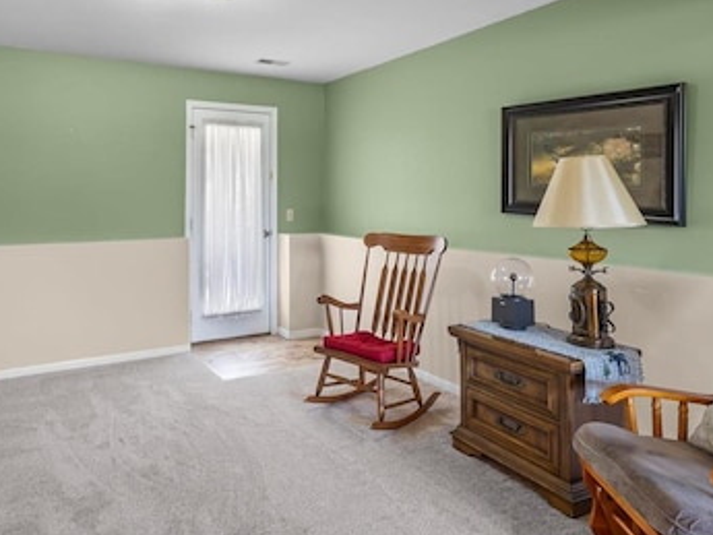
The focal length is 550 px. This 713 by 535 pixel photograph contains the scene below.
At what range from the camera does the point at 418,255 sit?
3543 millimetres

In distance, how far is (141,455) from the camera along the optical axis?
8.94 feet

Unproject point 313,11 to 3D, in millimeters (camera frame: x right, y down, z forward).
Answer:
(-259, -1497, 3080)

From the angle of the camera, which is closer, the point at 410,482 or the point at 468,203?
the point at 410,482

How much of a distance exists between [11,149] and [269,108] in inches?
85.2

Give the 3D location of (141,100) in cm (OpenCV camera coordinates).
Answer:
(-171, -133, 408)

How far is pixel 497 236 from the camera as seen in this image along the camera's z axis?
3582 mm

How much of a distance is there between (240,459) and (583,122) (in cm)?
244

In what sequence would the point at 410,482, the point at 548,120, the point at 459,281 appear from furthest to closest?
the point at 459,281, the point at 548,120, the point at 410,482

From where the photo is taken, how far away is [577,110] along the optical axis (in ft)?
10.0

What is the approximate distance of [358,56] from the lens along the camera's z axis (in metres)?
4.14

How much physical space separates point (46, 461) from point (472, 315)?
8.44 ft

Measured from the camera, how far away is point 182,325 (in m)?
4.44

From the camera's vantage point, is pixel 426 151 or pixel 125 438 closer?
pixel 125 438

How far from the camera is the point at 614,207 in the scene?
2.44 metres

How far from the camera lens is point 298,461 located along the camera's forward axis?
279cm

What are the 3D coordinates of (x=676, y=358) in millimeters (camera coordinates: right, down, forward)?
(1377, 374, 2778)

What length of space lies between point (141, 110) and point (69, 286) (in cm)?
147

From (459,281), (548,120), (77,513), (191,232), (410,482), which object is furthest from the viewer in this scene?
(191,232)

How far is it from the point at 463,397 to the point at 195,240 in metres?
2.59

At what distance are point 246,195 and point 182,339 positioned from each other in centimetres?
135

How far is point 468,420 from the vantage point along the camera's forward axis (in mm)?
3018

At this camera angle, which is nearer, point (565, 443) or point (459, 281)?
point (565, 443)
